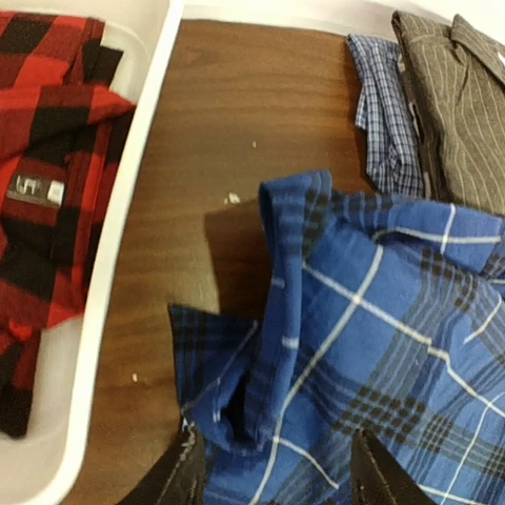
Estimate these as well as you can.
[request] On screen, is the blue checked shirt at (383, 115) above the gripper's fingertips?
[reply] Yes
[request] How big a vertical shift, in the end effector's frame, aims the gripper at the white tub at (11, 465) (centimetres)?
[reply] Down by 7.9 centimeters
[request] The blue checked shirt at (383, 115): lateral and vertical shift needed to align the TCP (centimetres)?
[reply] Right by 9.1 centimeters, then up by 8.8 centimeters
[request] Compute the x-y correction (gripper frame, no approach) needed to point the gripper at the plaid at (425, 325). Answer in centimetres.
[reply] Right by 9.7 centimeters, then down by 4.0 centimeters
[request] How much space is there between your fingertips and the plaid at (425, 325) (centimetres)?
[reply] 15.8 centimeters
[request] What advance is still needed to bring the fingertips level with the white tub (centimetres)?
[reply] 1.7 centimeters
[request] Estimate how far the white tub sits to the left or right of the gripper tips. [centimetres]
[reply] Left by 15.4 centimeters
